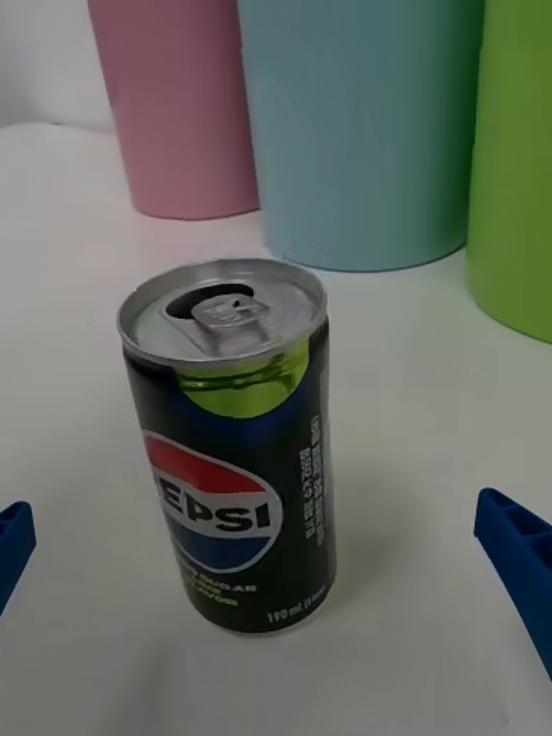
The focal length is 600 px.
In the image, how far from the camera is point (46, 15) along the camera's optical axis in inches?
29.28

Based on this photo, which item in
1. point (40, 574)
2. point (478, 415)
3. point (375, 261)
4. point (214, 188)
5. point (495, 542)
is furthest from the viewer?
point (214, 188)

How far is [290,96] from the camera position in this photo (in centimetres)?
33.7

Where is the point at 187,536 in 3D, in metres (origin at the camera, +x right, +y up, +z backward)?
(-0.025, -0.047, -0.167)

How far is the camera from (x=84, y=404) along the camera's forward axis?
11.37 inches

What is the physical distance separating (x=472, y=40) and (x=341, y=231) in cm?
12.5

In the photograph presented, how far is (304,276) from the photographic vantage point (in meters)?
0.16

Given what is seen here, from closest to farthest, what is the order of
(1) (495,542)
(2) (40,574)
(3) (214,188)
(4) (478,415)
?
1. (1) (495,542)
2. (2) (40,574)
3. (4) (478,415)
4. (3) (214,188)

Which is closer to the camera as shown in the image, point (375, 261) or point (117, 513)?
point (117, 513)

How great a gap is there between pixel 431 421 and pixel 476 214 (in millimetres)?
129

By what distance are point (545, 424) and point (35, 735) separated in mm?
215

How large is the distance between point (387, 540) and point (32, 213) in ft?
1.51

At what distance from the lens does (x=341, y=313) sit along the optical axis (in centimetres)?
34.2

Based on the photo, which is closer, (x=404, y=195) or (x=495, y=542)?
(x=495, y=542)

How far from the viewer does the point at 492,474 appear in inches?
9.20

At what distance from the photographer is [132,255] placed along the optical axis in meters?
0.43

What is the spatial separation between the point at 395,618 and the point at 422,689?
22 mm

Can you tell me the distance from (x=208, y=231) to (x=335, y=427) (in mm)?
250

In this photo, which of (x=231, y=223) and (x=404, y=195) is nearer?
(x=404, y=195)

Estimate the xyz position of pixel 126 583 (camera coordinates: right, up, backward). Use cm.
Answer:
(-5.1, -7.3, -20.4)

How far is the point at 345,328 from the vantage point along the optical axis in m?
0.33

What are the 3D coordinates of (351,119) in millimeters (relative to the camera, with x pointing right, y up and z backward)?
(42, 139, -329)

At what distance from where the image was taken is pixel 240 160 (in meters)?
0.45
